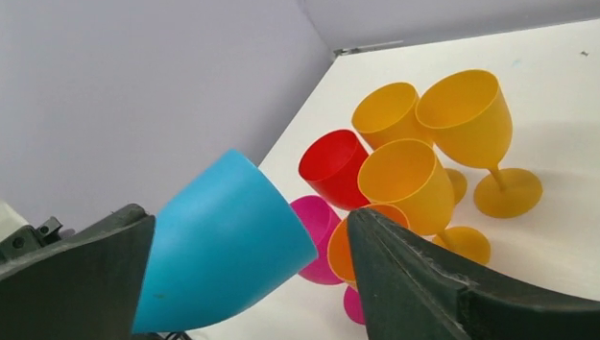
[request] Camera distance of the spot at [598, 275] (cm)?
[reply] 42.4
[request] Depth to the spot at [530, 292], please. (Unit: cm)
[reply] 8.0
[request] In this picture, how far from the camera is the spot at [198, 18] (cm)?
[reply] 84.9
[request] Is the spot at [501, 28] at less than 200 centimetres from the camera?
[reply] yes
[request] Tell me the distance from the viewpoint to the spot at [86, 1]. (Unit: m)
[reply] 0.708
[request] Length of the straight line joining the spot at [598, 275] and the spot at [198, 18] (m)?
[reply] 0.776
